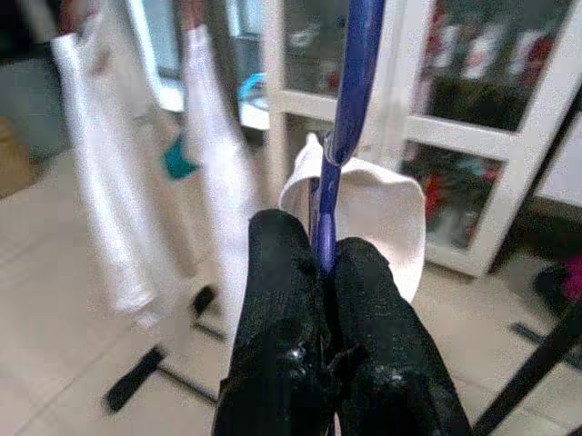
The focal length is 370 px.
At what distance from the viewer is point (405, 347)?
0.060m

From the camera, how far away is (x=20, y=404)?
83.2 cm

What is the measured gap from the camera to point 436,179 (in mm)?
1020

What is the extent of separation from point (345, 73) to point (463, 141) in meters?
0.909

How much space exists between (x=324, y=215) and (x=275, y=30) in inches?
37.60

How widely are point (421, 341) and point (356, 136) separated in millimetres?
39

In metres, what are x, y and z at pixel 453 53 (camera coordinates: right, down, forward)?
(0.369, -0.369, 0.832)

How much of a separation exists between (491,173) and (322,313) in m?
0.973

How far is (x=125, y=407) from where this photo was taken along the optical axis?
2.682 feet

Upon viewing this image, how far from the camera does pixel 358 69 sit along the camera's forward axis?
0.209 feet

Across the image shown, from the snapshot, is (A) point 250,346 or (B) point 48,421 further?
(B) point 48,421

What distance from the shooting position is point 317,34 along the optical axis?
101.2 centimetres

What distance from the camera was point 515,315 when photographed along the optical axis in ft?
3.205

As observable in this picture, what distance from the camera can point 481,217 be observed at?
96.5 cm

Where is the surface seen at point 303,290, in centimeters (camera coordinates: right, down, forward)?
(0.2, 1.4, 6.8)

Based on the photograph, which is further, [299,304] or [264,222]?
[264,222]

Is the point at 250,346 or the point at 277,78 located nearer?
the point at 250,346

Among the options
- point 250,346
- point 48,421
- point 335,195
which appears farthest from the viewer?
point 48,421

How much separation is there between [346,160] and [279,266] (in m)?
0.026

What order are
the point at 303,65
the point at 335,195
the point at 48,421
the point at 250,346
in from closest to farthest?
the point at 250,346, the point at 335,195, the point at 48,421, the point at 303,65

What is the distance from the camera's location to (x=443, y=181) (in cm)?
101.3

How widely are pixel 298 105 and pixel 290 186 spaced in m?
0.980

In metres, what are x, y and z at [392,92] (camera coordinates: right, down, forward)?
(0.244, -0.296, 0.884)
